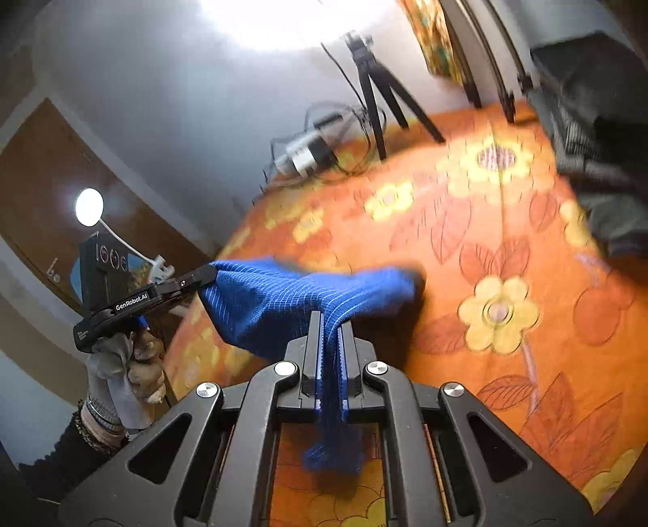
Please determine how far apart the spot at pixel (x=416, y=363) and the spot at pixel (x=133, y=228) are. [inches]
Approx. 66.2 in.

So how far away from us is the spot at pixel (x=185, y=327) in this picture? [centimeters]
Approx. 47.9 cm.

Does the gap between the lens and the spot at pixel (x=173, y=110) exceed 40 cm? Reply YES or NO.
YES.

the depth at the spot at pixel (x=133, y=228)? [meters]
Approx. 1.225 m.

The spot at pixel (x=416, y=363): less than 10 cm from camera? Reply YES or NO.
NO.

